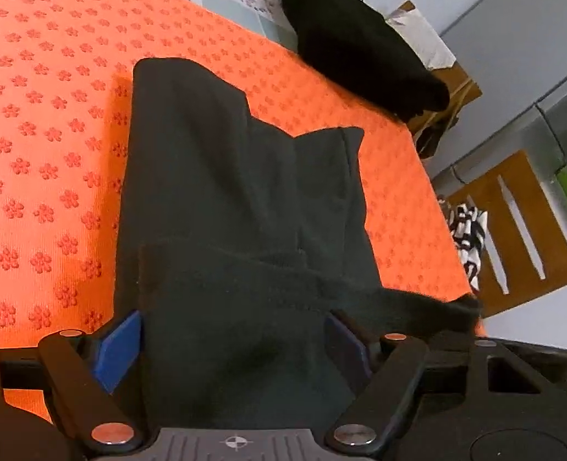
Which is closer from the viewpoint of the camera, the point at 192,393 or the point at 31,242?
the point at 192,393

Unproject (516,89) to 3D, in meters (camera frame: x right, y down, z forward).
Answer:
(0.783, -0.448, 1.149)

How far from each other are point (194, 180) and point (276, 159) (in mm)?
64

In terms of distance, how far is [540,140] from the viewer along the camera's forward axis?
1.220m

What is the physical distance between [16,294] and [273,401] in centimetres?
12.7

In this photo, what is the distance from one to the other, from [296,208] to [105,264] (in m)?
0.120

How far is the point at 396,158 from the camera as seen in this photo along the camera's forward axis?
569 millimetres

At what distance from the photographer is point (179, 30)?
367mm

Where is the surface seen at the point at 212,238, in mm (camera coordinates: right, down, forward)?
(-37, 4, 209)

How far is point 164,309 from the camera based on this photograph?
0.150m

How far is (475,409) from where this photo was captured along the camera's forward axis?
6.6cm

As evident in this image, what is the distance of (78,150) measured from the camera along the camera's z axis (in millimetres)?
224

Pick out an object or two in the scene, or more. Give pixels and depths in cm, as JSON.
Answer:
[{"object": "dark garment", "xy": [236, 184], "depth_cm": 23.0}, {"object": "folded black garment", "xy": [350, 36], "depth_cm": 48.7}, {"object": "wooden chair", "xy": [517, 228], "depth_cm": 100.4}]

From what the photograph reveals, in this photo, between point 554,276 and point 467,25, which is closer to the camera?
point 554,276

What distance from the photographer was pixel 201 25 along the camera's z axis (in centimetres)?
40.1

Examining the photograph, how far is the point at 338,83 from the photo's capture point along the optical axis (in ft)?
1.834

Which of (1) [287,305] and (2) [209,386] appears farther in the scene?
(1) [287,305]

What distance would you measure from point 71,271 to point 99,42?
0.203 meters
